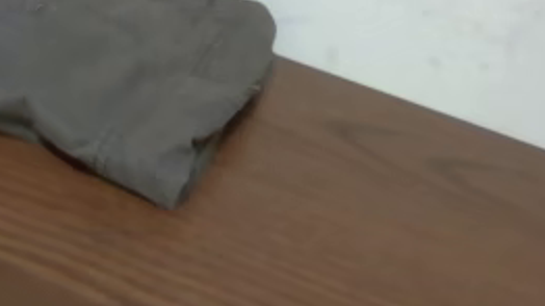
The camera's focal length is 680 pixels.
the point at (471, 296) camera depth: 0.391 metres
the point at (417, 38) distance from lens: 0.579 metres
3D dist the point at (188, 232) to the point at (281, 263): 0.055 metres
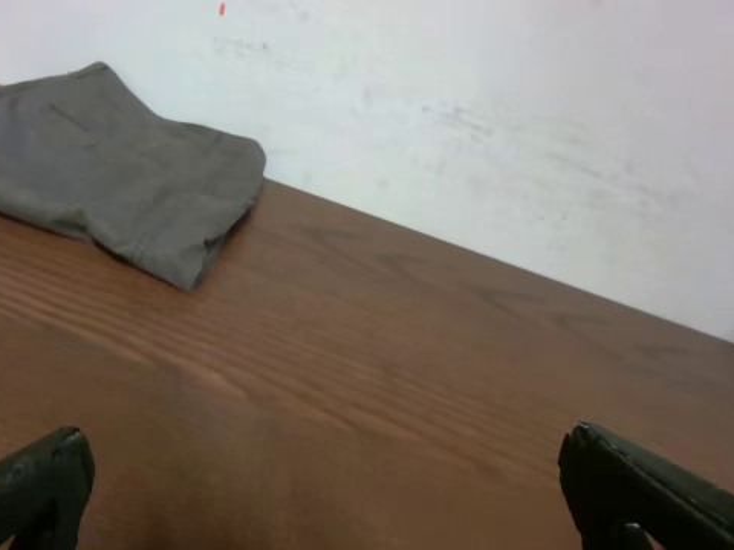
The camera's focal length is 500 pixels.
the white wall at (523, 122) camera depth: 0.554 metres
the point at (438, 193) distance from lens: 0.599 metres
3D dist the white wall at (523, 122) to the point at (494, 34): 0.098 metres
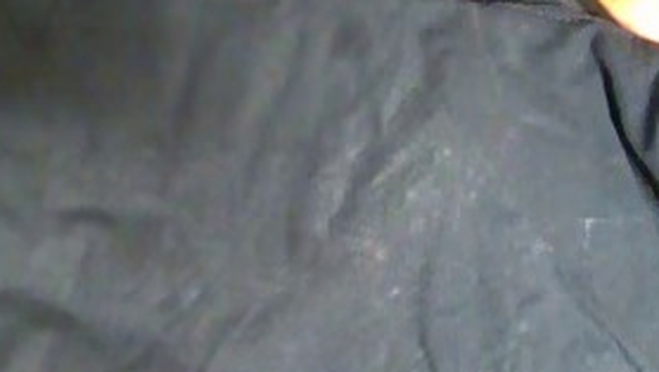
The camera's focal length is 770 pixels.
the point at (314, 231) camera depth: 0.256 metres
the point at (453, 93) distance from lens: 0.273 metres
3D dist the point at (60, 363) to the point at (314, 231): 0.093 metres
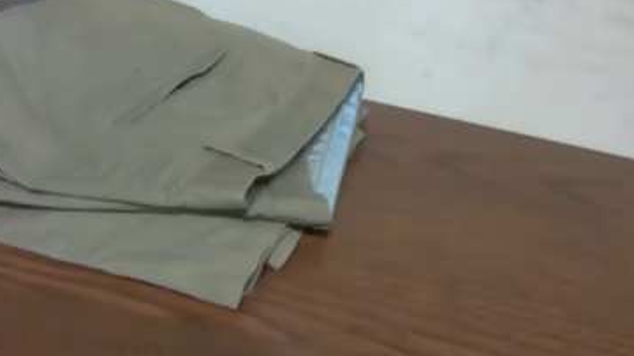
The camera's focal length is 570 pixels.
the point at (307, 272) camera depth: 0.367 metres
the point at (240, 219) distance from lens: 0.376 metres
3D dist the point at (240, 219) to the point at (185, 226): 0.033 metres
